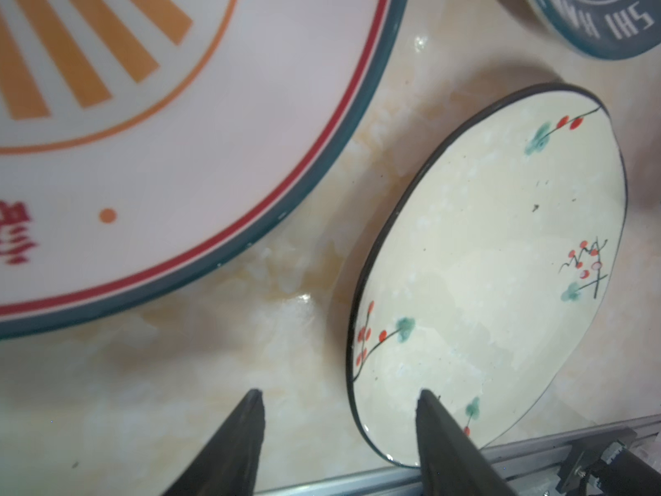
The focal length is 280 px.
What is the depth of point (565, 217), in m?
0.165
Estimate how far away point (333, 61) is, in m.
0.078
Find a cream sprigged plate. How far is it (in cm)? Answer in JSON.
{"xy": [484, 280], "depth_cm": 15.4}
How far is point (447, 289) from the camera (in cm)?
14.3
